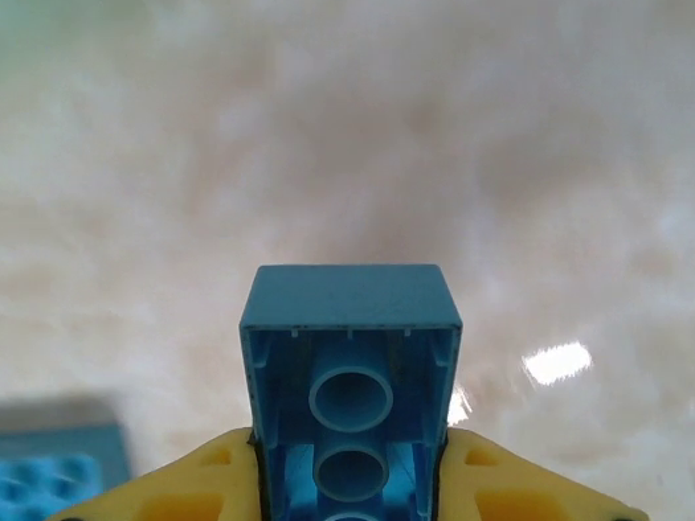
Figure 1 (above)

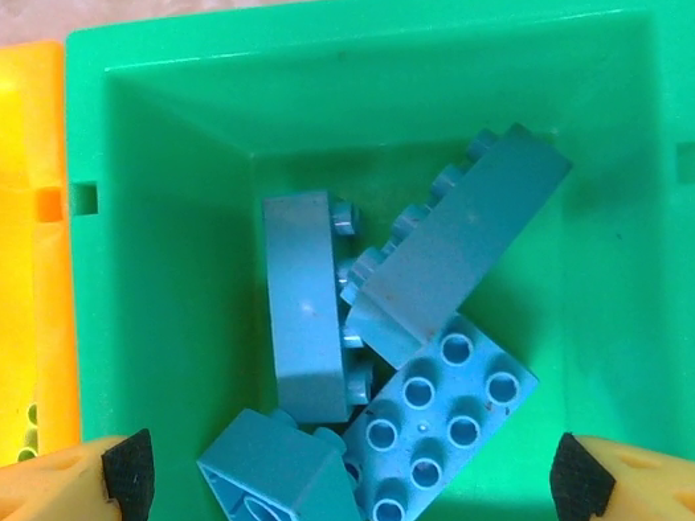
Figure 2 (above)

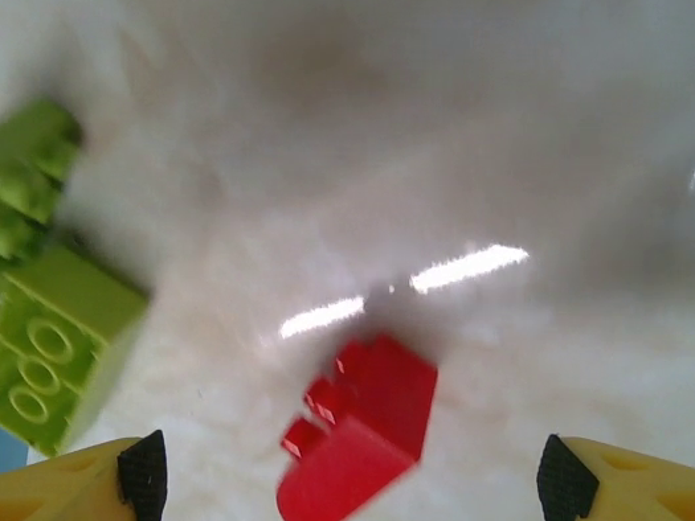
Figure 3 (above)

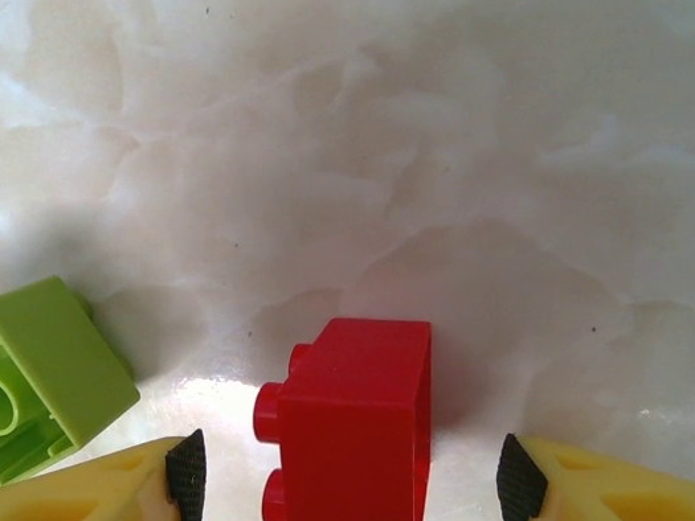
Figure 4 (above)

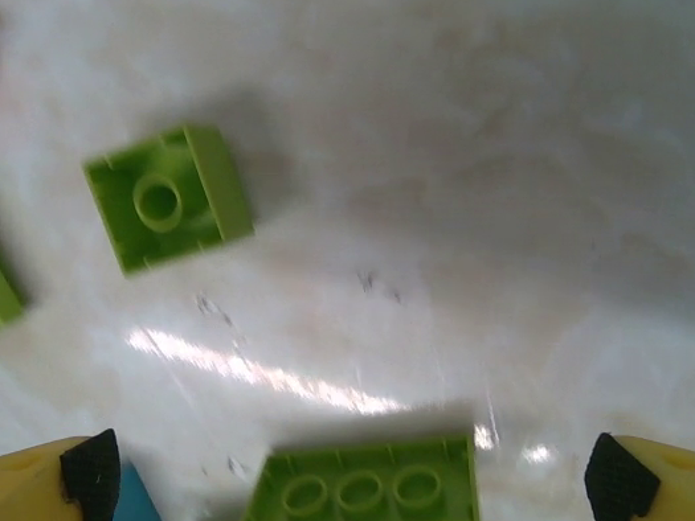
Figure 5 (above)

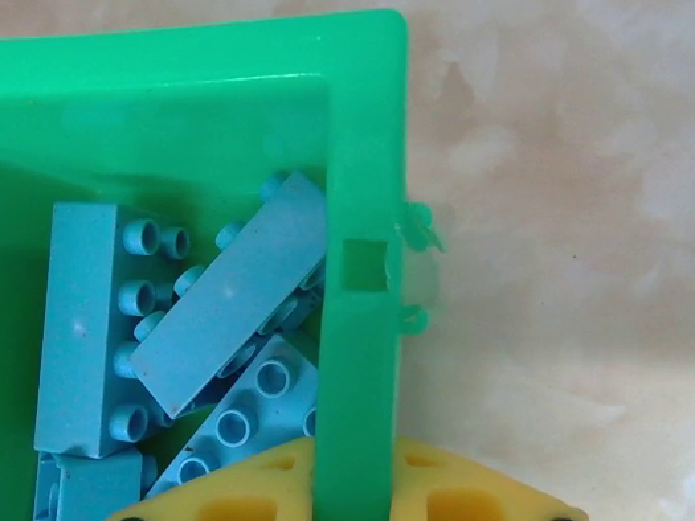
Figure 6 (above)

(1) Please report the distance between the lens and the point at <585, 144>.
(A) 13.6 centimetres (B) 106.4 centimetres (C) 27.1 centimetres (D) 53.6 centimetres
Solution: A
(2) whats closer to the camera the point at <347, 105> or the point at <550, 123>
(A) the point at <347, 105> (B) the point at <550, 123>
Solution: A
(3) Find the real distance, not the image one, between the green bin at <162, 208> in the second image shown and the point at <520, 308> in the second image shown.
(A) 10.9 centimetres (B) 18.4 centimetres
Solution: A
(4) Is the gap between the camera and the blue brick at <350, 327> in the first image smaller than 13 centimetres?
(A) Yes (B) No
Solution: A
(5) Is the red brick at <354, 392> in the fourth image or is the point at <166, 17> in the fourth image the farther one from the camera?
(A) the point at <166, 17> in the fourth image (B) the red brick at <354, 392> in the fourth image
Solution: A
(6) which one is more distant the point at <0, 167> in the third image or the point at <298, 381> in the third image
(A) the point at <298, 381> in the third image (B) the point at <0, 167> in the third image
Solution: A
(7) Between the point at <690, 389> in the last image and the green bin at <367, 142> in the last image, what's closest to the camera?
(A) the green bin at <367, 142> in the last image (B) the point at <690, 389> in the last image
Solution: A
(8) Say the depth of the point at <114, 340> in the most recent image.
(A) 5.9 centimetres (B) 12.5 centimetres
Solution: B
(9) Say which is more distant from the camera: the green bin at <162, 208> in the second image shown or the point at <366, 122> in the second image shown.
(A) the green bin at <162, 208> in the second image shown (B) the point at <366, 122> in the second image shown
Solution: B
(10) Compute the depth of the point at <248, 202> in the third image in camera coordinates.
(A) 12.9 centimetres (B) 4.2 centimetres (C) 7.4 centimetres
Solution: A
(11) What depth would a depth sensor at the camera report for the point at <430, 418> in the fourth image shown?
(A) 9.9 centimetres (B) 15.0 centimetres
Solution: A
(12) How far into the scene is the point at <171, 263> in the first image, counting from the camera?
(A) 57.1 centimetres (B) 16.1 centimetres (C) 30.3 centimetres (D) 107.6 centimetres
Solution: B
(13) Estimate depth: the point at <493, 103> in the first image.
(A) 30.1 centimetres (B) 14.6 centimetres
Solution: B
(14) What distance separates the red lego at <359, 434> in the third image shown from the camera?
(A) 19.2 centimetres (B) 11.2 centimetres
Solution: B
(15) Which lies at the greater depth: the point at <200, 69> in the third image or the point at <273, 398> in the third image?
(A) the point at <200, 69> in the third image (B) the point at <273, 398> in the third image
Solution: B
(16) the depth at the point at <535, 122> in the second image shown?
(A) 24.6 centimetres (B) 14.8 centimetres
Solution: B
